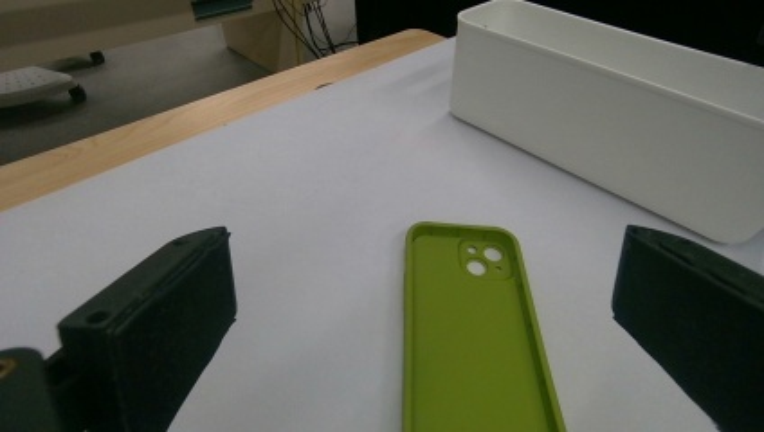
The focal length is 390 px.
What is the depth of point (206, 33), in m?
2.046
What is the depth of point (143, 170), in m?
0.315
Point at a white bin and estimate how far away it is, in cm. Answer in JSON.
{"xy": [635, 108], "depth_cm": 27.2}
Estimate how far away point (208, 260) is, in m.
0.077
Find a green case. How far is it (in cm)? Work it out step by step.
Pixel: (478, 387)
Endpoints: (406, 327), (537, 327)
Size in the image = 537 − 406 = 131 px
True size ≈ 7.4 cm
Depth = focal length × true size ÷ size in the image = 390 × 7.4 ÷ 131 = 22.0 cm
